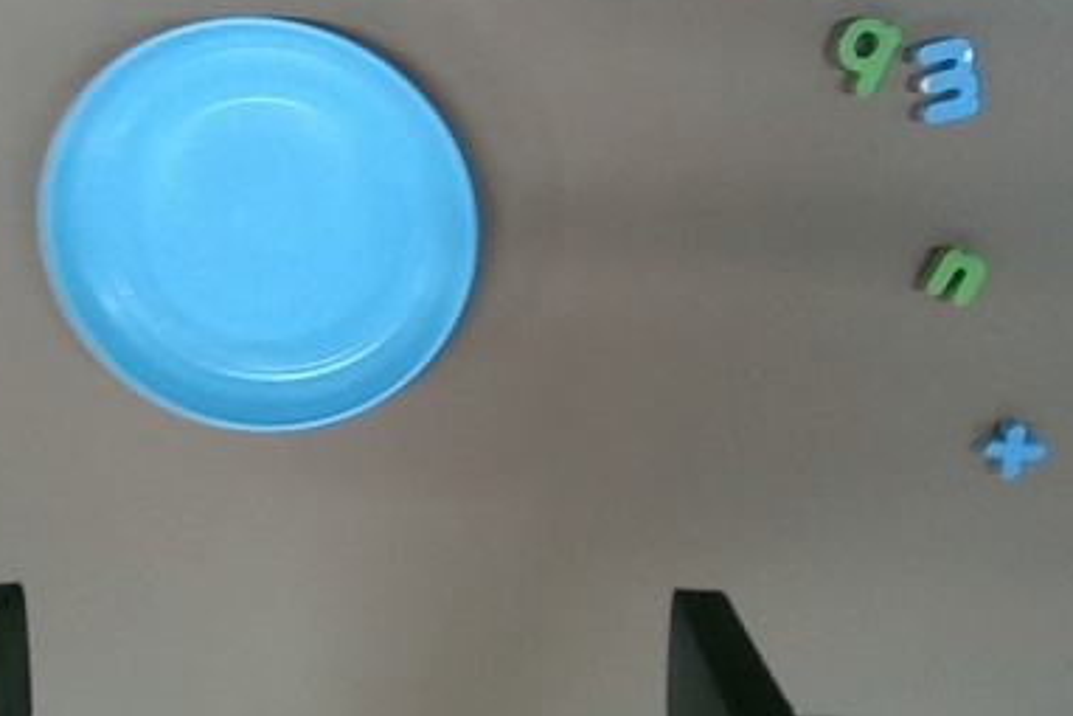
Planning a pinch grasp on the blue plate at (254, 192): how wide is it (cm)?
19.9 cm

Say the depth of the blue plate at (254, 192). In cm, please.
51.4 cm

